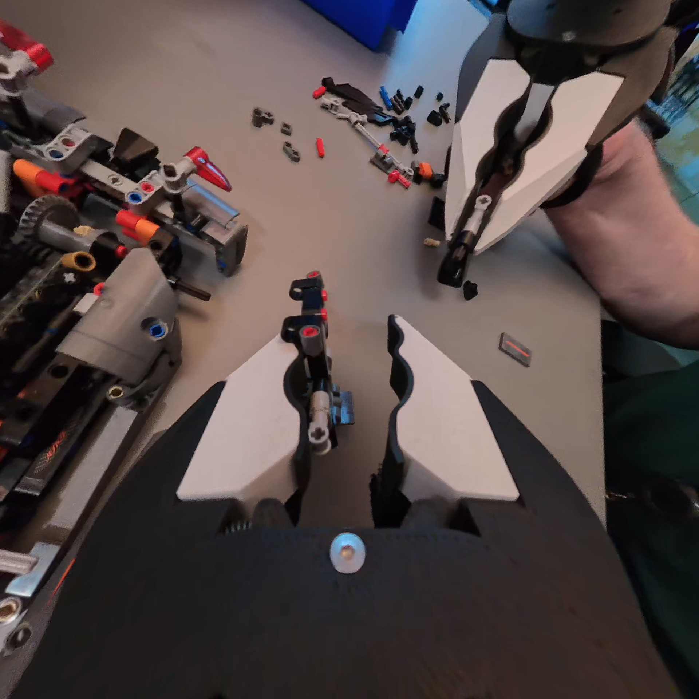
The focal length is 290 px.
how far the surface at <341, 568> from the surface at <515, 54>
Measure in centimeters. Best guess: 24.7 centimeters.
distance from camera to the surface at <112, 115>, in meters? I'd say 0.174 meters.
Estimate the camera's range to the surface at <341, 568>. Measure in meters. 0.051 meters, roughly.
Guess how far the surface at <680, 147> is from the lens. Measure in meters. 2.906 meters, roughly.
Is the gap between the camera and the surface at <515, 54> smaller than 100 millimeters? no
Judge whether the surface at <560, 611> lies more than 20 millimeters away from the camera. yes
